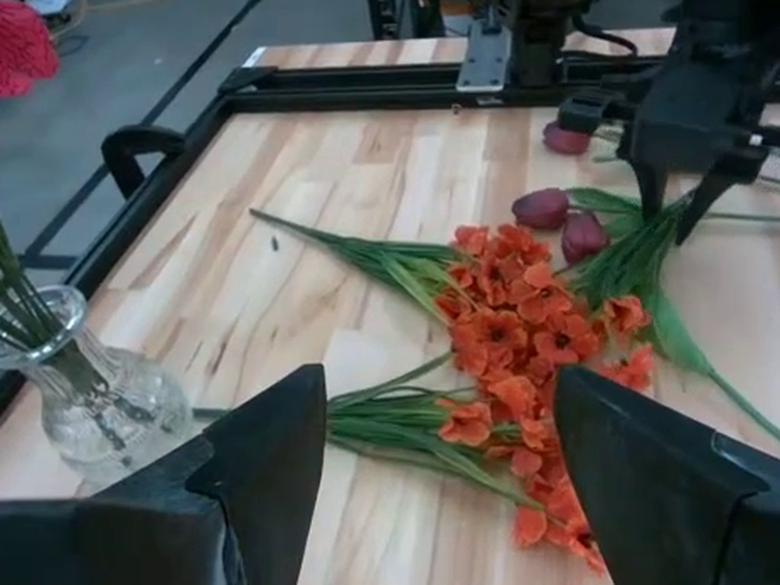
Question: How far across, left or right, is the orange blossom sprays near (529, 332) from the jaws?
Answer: Right: 7.5 centimetres.

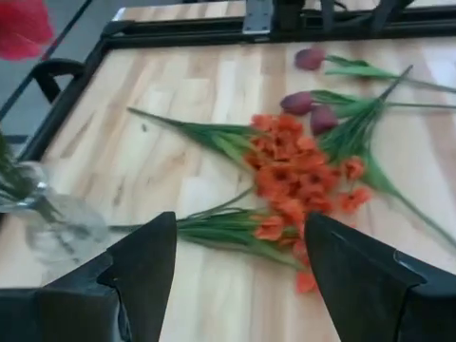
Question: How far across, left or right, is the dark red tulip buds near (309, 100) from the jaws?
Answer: Right: 12.5 centimetres.

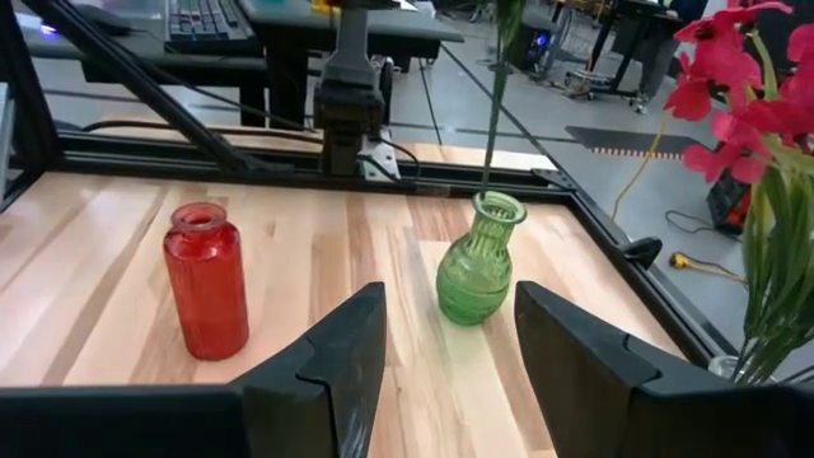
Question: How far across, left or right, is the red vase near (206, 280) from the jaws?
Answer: Left: 15.9 centimetres.

